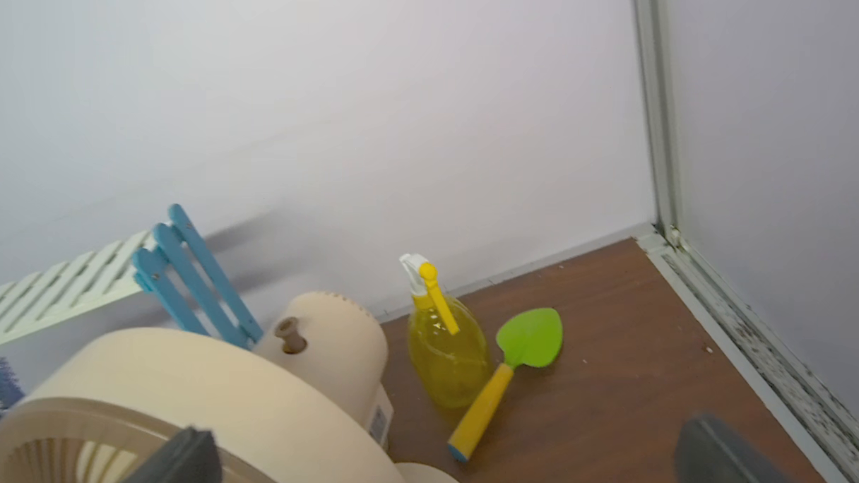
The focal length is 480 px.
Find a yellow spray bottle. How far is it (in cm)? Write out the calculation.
Position in the image: (449, 349)
Edges: (401, 257), (472, 399)
Apparent size = √((472 − 401)² + (399 − 257)²) = 159 px
Real size ≈ 16.8 cm
Distance from the camera = focal length × real size ÷ apparent size = 480 × 16.8 ÷ 159 = 50.7 cm
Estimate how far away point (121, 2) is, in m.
0.503
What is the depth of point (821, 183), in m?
0.400
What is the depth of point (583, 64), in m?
0.599
